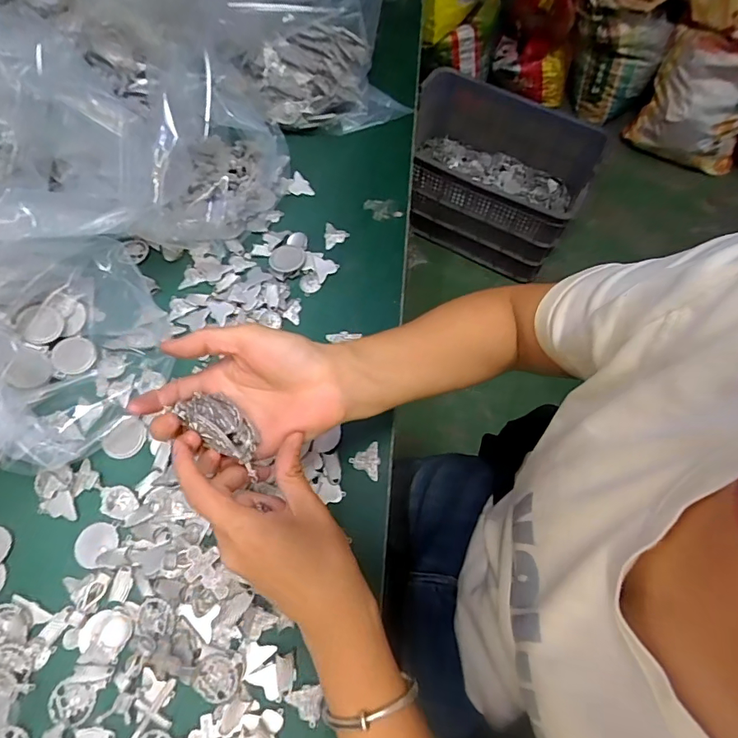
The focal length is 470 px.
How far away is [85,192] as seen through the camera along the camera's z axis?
20.28 inches

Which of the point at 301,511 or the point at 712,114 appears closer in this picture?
the point at 301,511

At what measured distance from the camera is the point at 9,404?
1.355ft

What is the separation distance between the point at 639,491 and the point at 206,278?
0.450 meters

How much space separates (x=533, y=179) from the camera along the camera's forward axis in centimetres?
138.1

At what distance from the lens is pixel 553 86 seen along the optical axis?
5.429ft

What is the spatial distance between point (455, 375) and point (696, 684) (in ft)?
0.750

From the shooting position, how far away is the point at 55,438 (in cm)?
43.8

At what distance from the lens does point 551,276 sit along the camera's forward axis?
150.7 cm

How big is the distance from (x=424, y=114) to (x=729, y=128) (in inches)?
36.56

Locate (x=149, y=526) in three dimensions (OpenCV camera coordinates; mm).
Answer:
(-192, 138, 410)

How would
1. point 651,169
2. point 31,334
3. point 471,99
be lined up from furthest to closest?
point 651,169 → point 471,99 → point 31,334

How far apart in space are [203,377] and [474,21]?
169.8 centimetres

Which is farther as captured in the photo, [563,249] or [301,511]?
[563,249]

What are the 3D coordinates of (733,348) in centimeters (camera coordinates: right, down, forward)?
(17.2, -1.0, 22.2)

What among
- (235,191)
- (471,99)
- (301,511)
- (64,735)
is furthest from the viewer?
(471,99)

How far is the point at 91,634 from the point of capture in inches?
15.06

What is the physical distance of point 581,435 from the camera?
0.946ft

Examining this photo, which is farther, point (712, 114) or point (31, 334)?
point (712, 114)

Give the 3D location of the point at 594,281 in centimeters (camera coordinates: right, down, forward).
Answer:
(16.4, -6.4, 34.2)

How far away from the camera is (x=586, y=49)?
4.860 ft

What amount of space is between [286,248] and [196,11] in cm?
27.7

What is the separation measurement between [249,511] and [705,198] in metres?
1.743
